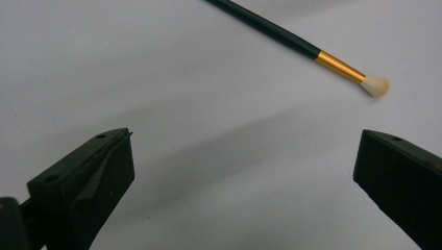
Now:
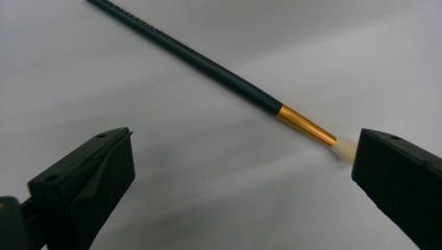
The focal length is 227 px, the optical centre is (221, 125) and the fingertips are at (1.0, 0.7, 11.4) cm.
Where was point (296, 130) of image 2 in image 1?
[331, 70]
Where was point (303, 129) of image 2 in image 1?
[338, 69]
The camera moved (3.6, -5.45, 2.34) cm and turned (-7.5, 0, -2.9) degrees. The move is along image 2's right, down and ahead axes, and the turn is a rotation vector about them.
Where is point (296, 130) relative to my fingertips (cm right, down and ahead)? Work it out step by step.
In image 1: (331, 70)
Lens distortion: small
With the camera's turn undone = (331, 70) rotated by (7.5, 0, 2.9) degrees = (339, 43)
Parallax in y = 43 - 130 = -87 px
Pixels from centre = 43 - 125 = -82 px
Depth = (focal length * move down - pixels from centre * move ahead) / parallax = (227 * (-5.45) - (-82) * 2.34) / (-87) = (-1237.15 - (-191.88)) / (-87) = -1045.27 / (-87) = 12.0 cm
Right of the camera = (x - centre x) * depth / focal length = (296 - 221) * 12.0 / 227 = 4.0 cm
Down from the camera = (y - centre y) * depth / focal length = (130 - 125) * 12.0 / 227 = 0.3 cm
From the fingertips = (right, down, depth) - fingertips = (4.0, 0.3, 12.0) - (1.0, 0.7, 11.4) = (3.0, -0.4, 0.6) cm
Is that point where the fingertips would close? maybe
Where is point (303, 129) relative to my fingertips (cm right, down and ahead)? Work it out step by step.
In image 1: (338, 69)
Lens distortion: small
With the camera's turn undone = (338, 69) rotated by (7.5, 0, 2.9) degrees = (346, 43)
Parallax in y = 43 - 129 = -86 px
Pixels from centre = 43 - 125 = -82 px
Depth = (focal length * move down - pixels from centre * move ahead) / parallax = (227 * (-5.45) - (-82) * 2.34) / (-86) = (-1237.15 - (-191.88)) / (-86) = -1045.27 / (-86) = 12.2 cm
Right of the camera = (x - centre x) * depth / focal length = (303 - 221) * 12.2 / 227 = 4.4 cm
Down from the camera = (y - centre y) * depth / focal length = (129 - 125) * 12.2 / 227 = 0.2 cm
From the fingertips = (right, down, depth) - fingertips = (4.4, 0.2, 12.2) - (1.0, 0.7, 11.4) = (3.4, -0.5, 0.8) cm
Is that point where the fingertips would close? maybe
